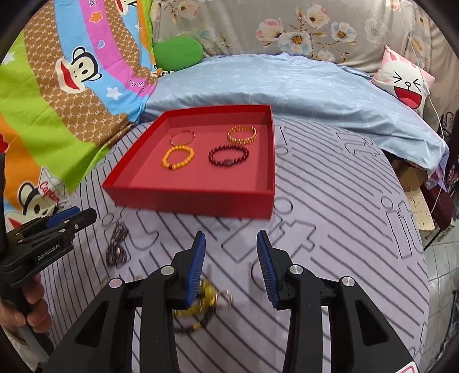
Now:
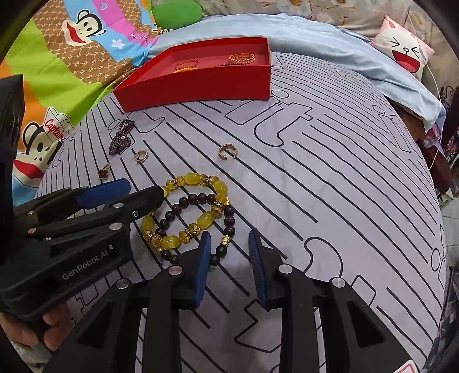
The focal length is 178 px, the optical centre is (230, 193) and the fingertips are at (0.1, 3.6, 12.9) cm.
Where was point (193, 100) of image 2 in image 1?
[188, 212]
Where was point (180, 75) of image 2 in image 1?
[174, 192]
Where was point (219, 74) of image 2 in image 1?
[217, 196]
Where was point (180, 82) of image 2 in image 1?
[174, 197]
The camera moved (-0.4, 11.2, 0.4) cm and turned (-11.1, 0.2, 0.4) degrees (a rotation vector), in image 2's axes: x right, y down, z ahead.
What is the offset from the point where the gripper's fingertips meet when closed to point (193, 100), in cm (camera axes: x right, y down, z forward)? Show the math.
In image 1: (188, 212)
Lens distortion: too large to triangulate
Estimated depth ≈ 21.9 cm
Right of the camera ≈ -5.1 cm
Down from the camera ≈ -12.8 cm
From the fingertips = (right, down, depth) - fingertips = (-5.1, -12.8, 21.9) - (0.1, 3.6, 12.9) = (-5.2, -16.4, 9.0) cm
Between the fingers? no
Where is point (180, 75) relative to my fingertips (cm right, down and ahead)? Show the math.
In image 1: (174, 192)
Lens distortion: too large to triangulate
Estimated depth ≈ 18.2 cm
Right of the camera ≈ -6.3 cm
Down from the camera ≈ -14.8 cm
From the fingertips = (right, down, depth) - fingertips = (-6.3, -14.8, 18.2) - (0.1, 3.6, 12.9) = (-6.4, -18.4, 5.3) cm
Between the fingers? no
